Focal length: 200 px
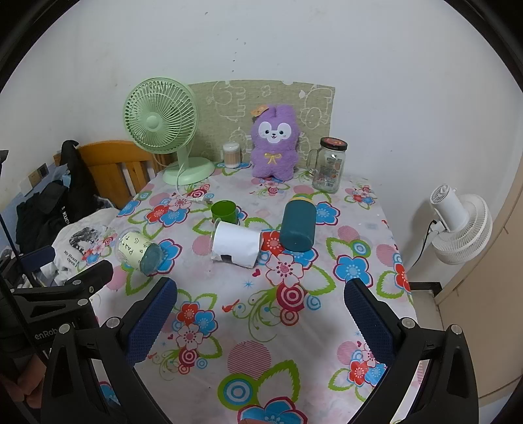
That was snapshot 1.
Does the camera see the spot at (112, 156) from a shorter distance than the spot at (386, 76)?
no

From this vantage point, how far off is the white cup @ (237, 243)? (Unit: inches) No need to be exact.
approx. 12 inches

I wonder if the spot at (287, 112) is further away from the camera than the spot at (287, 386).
yes

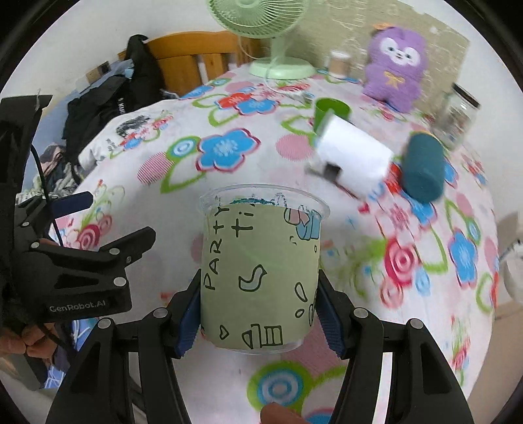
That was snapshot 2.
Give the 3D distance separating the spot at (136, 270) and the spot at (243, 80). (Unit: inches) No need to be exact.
approx. 18 inches

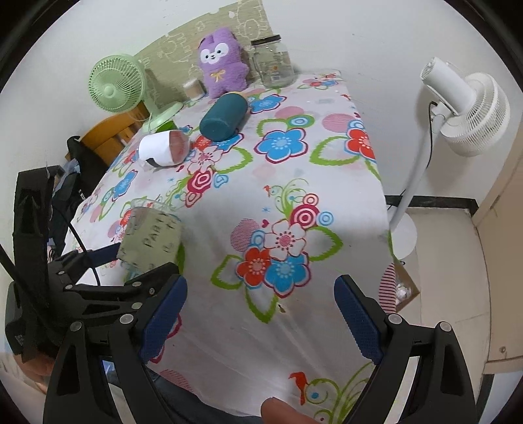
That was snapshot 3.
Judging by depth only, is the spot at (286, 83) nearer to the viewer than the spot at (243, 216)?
no

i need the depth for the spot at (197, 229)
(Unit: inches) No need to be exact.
approx. 9 inches

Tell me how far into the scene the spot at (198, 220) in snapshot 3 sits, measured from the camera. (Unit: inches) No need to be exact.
approx. 10 inches

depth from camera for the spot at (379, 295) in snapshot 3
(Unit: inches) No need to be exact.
approx. 5 inches

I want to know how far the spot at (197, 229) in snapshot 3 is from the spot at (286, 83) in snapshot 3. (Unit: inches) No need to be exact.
approx. 16 inches

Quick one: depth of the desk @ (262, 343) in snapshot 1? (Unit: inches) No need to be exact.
approx. 10 inches

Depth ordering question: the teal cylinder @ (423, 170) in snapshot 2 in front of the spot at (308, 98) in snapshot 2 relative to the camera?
yes

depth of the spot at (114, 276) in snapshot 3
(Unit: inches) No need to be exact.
approx. 9 inches

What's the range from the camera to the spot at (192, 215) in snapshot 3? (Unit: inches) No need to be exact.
approx. 10 inches

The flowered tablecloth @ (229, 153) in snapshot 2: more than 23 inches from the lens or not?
no

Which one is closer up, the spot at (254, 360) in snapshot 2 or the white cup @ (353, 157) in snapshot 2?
the spot at (254, 360) in snapshot 2

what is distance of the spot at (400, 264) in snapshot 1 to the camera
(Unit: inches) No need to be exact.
approx. 14 inches

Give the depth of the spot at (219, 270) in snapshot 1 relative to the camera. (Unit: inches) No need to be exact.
approx. 14 inches

